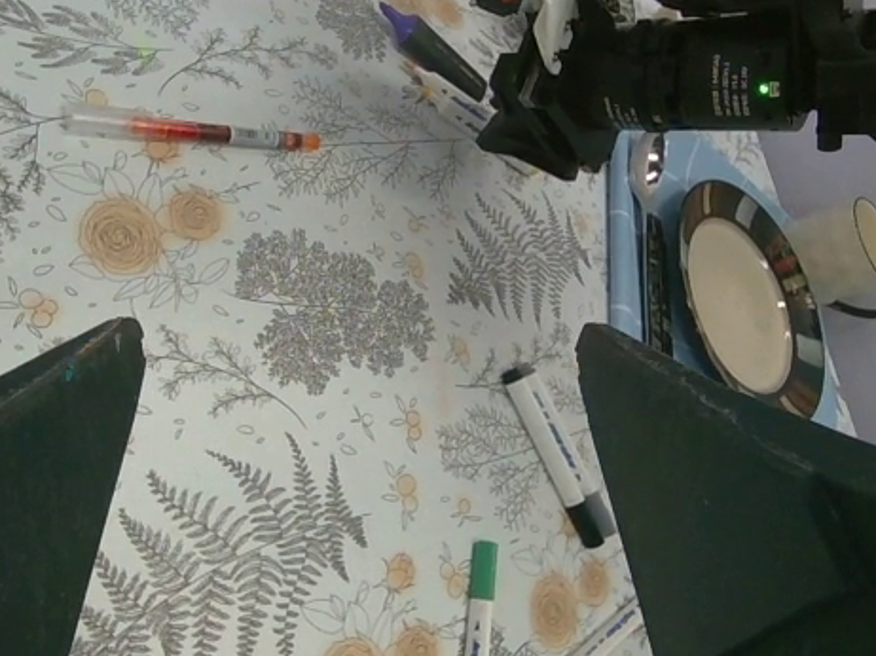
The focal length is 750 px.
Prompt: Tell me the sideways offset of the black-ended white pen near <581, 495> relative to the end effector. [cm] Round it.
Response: right: 13 centimeters

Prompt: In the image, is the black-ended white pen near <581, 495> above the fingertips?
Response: no

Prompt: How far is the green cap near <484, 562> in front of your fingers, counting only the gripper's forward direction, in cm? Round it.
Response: around 5 centimeters

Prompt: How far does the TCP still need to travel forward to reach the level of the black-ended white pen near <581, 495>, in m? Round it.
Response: around 0.10 meters

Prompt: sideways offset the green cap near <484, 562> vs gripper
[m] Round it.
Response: right: 0.07 meters

